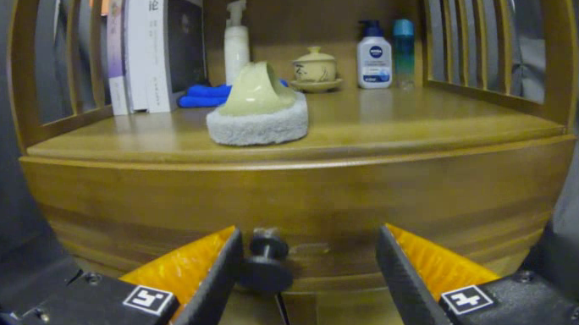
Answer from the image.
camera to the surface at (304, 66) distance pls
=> The surface at (304, 66) sits about 39.5 centimeters away.
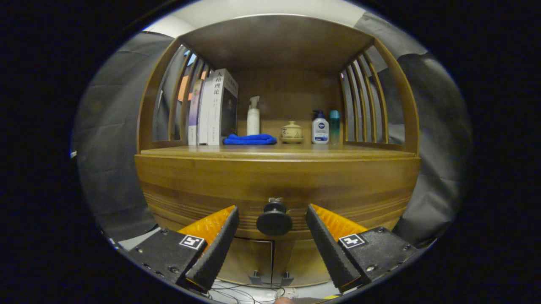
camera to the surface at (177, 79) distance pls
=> The surface at (177, 79) sits about 23.9 centimeters away.
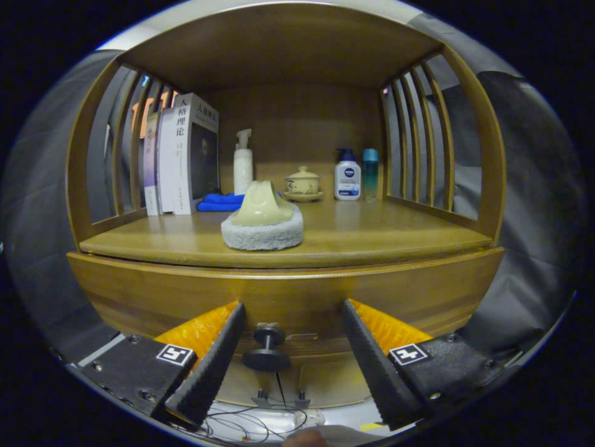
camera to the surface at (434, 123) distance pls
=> The surface at (434, 123) sits about 24.2 centimeters away.
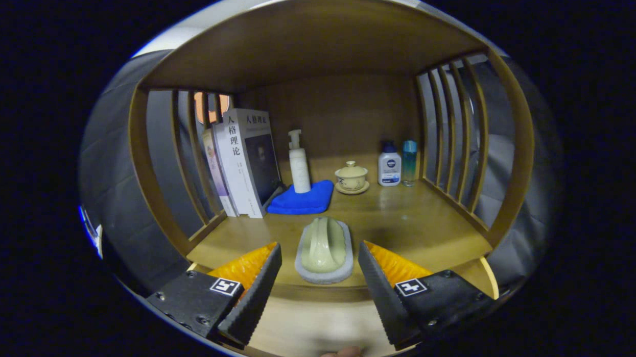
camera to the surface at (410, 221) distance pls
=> The surface at (410, 221) sits about 25.8 centimeters away.
